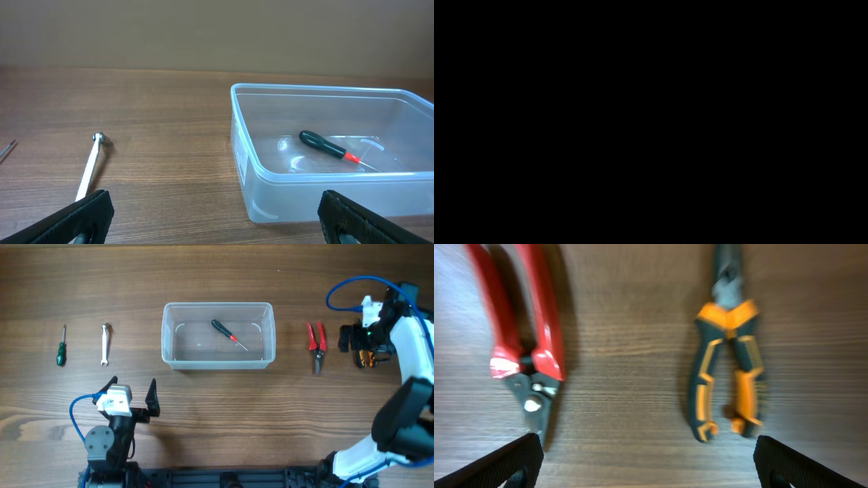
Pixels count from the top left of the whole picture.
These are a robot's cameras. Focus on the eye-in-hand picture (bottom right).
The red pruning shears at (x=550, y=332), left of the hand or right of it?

Left, that's it.

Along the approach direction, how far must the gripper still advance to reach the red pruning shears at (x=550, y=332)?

About 71 millimeters.

